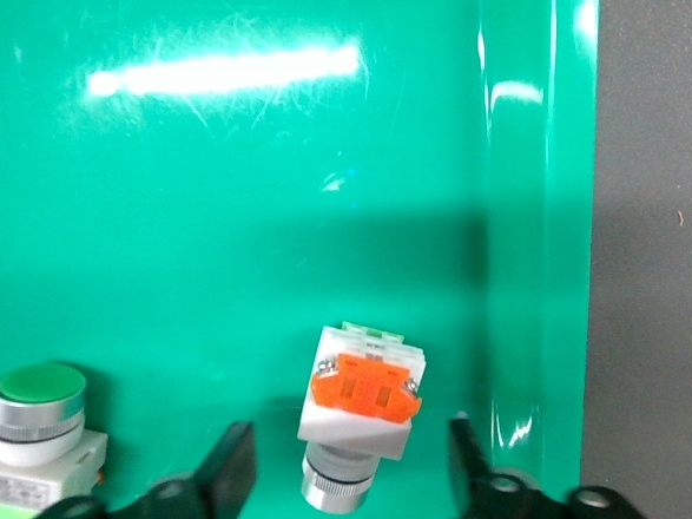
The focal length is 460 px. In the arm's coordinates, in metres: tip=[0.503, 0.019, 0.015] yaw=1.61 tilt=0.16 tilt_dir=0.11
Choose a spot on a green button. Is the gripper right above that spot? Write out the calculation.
Green button: pixel (43, 382)
Spot straight below the gripper: (352, 461)
Gap right in the picture: about -0.110 m
Gap up in the picture: about 0.030 m
Picture right, in the arm's axes = (cos(yaw), sin(yaw)) = (cos(1.61), sin(1.61)) = (-0.039, 0.999)
Picture up, in the arm's axes = (-sin(yaw), cos(yaw)) = (-0.999, -0.039)
Move = gap right * picture right + gap up * picture up = -0.110 * (-0.039, 0.999) + 0.030 * (-0.999, -0.039) = (-0.026, -0.111) m
New position = tip + move = (0.503, 0.019) + (-0.026, -0.111) = (0.477, -0.092) m
Length of the move = sqrt((-0.026)^2 + (-0.111)^2) = 0.114 m
Lined up (within 0.02 m)? 0.114 >= 0.02, so no
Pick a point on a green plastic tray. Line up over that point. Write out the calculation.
Green plastic tray: pixel (396, 185)
Spot straight below the gripper: (352, 461)
Gap right in the picture: about 0.018 m
Gap up in the picture: about 0.096 m
Picture right, in the arm's axes = (cos(yaw), sin(yaw)) = (cos(1.61), sin(1.61)) = (-0.039, 0.999)
Picture up, in the arm's axes = (-sin(yaw), cos(yaw)) = (-0.999, -0.039)
Move = gap right * picture right + gap up * picture up = 0.018 * (-0.039, 0.999) + 0.096 * (-0.999, -0.039) = (-0.097, 0.014) m
New position = tip + move = (0.503, 0.019) + (-0.097, 0.014) = (0.406, 0.033) m
Length of the move = sqrt((-0.097)^2 + 0.014^2) = 0.098 m
Lined up to begin with (within 0.02 m)? 0.098 >= 0.02, so no
